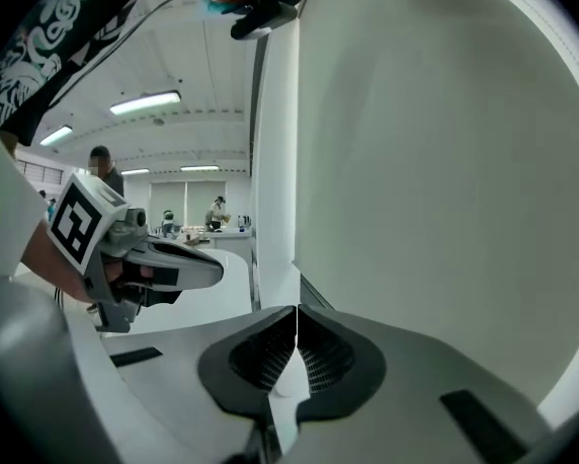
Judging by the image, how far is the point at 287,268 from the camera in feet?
2.728

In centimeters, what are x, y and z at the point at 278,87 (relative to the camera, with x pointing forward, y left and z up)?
(70.0, 7.1, 85.9)

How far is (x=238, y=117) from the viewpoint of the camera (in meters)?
2.689

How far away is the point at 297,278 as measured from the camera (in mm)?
844

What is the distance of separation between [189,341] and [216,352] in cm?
1.4

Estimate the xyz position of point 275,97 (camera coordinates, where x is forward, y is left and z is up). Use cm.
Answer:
(70.9, 8.6, 77.7)

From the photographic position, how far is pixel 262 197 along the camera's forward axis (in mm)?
776

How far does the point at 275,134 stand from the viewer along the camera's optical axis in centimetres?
74.1

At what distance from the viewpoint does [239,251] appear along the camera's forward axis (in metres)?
1.994

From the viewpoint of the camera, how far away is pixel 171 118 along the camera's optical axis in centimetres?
234.3

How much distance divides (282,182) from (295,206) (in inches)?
5.46

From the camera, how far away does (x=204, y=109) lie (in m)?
2.375

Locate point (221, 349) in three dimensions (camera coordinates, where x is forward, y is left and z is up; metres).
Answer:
(0.049, 0.027, -0.046)

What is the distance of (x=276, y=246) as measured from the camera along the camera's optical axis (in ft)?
2.660
